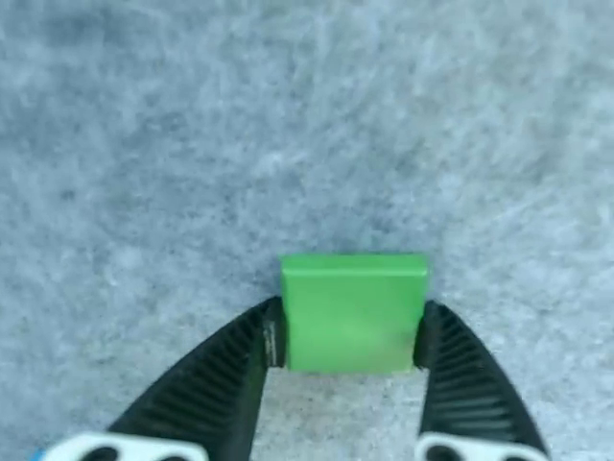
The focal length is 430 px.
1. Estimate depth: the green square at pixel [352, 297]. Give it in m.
That's 0.104 meters.
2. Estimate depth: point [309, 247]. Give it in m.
That's 0.109 meters.
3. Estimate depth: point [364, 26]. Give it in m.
That's 0.083 meters.
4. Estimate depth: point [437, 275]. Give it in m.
That's 0.110 meters.
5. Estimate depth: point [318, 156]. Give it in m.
That's 0.097 meters.
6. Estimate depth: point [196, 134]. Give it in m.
That's 0.096 meters.
